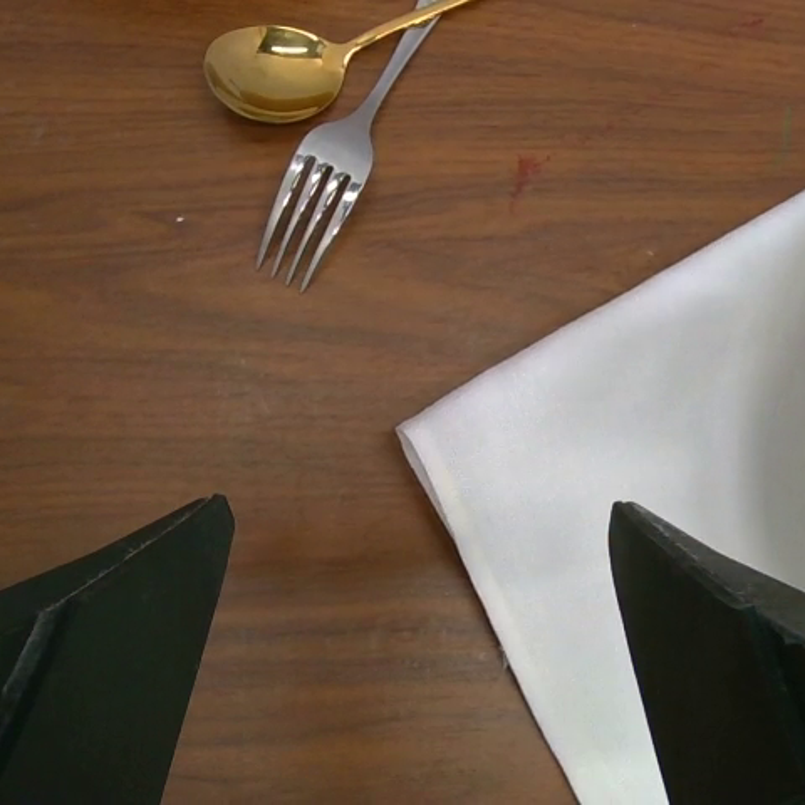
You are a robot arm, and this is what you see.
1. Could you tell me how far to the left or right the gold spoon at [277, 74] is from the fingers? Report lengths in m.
left by 0.053 m
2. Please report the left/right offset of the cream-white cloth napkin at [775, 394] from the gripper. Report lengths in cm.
right by 14.6 cm
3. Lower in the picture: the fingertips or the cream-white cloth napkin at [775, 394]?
the fingertips
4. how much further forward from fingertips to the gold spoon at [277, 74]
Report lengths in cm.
15.9 cm
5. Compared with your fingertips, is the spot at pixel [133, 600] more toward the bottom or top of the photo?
bottom
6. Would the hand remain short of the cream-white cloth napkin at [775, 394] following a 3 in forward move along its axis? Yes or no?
yes
